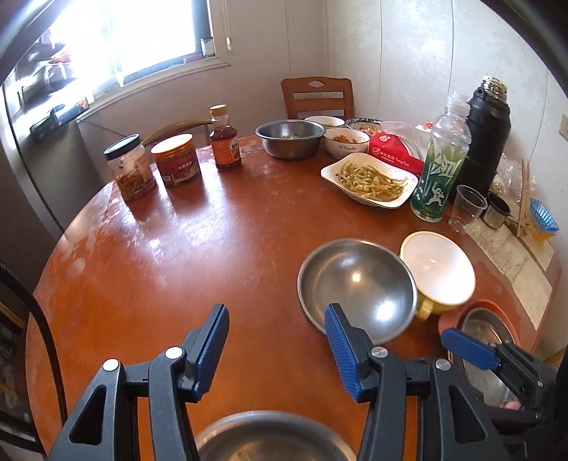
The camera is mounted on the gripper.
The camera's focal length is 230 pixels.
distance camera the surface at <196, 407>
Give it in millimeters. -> About 161 mm from the camera.
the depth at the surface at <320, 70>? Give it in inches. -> It's about 46.5 in away.
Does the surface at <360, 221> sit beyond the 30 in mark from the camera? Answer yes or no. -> No
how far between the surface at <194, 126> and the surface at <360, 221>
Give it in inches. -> About 43.7 in.
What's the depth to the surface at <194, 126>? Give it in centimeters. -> The surface at <194, 126> sits about 108.1 cm away.
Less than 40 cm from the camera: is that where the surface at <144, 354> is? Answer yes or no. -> Yes
